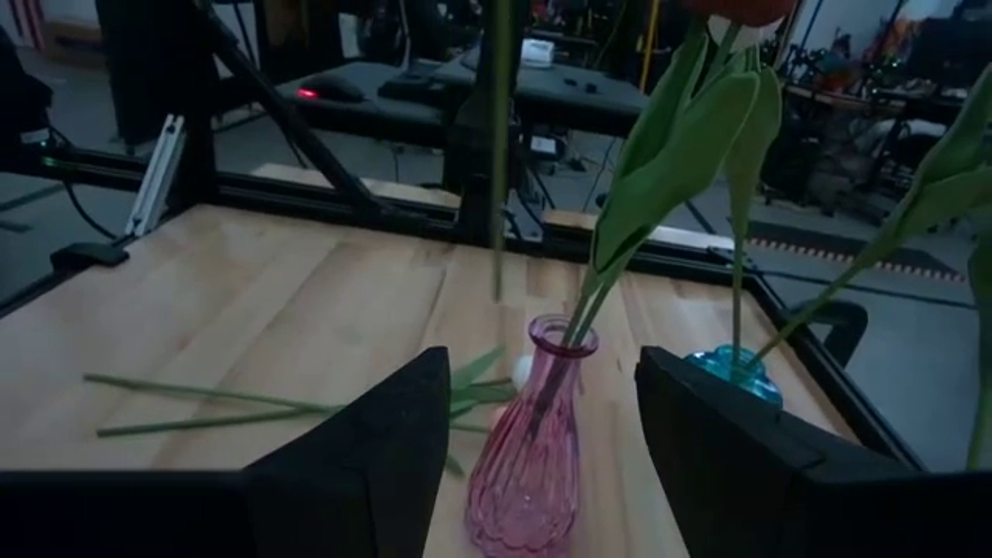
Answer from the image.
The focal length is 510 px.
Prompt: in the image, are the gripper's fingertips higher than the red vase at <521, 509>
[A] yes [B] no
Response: A

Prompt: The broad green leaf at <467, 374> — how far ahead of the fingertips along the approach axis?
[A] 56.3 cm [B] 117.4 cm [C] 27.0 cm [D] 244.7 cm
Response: C

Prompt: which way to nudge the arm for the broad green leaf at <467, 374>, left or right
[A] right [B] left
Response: B

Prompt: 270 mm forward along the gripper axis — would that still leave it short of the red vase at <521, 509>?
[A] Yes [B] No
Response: B

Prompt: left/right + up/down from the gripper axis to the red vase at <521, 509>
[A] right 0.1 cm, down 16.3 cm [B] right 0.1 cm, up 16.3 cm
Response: A

